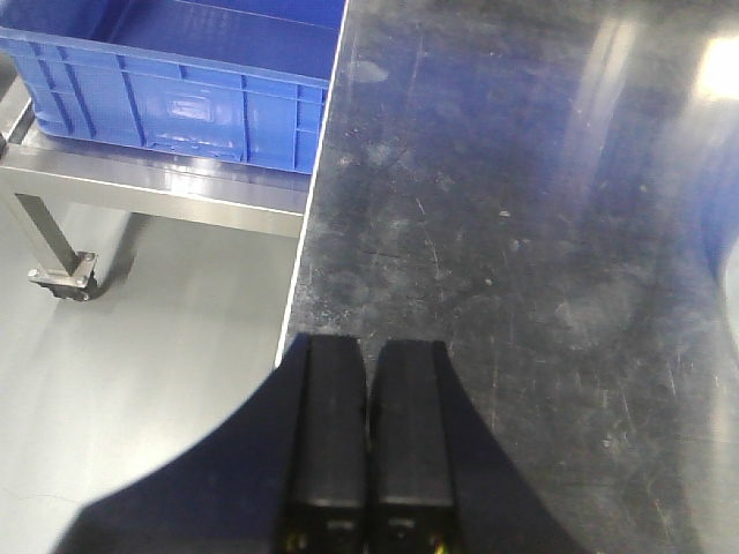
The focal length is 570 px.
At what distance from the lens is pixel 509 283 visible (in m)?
0.254

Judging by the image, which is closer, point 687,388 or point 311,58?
point 687,388

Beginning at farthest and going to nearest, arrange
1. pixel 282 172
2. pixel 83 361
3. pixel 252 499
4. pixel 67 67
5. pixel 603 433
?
pixel 83 361 > pixel 282 172 > pixel 67 67 > pixel 603 433 > pixel 252 499

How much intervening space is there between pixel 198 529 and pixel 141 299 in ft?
3.661

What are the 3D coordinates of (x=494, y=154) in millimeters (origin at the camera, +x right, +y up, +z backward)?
(71, 50, -297)

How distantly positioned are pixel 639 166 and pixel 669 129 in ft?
0.134

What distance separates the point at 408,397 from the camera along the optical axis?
0.098 m

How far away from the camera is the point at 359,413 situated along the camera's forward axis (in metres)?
0.093

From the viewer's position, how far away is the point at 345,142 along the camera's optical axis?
11.43 inches

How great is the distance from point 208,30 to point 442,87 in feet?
2.305

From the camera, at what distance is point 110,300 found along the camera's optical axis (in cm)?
109.5

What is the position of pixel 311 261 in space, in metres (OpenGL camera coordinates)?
(-0.020, -0.005, -0.248)

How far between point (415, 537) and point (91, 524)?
0.041 m

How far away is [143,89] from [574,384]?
2.009 feet

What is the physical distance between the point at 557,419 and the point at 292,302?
0.372ft

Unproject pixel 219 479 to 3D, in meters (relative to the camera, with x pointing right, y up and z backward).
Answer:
(-0.018, -0.029, -0.073)

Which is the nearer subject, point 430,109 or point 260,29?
point 430,109

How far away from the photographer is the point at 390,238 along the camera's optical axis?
260mm

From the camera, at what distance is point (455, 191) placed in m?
0.280

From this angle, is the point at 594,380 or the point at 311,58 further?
the point at 311,58

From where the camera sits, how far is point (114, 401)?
3.258ft

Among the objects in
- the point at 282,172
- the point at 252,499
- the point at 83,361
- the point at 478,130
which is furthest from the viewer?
the point at 83,361

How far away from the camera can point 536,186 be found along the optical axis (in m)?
0.288
